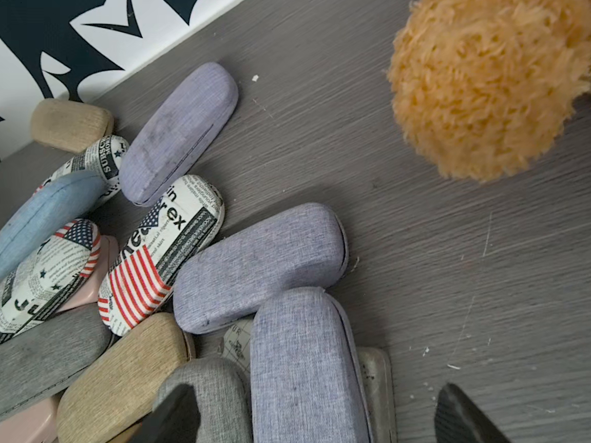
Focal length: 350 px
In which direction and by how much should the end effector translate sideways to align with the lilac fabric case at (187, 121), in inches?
Left 5.2 in.
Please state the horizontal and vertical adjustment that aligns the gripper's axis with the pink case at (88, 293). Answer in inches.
Left 8.7 in, down 5.1 in.
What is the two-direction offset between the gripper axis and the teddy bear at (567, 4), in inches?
Right 2.9 in, up 3.6 in.
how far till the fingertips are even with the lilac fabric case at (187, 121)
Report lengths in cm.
Around 26.6 cm.
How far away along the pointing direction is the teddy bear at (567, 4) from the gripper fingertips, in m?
Around 0.057 m.
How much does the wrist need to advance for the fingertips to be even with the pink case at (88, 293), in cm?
Around 19.1 cm.
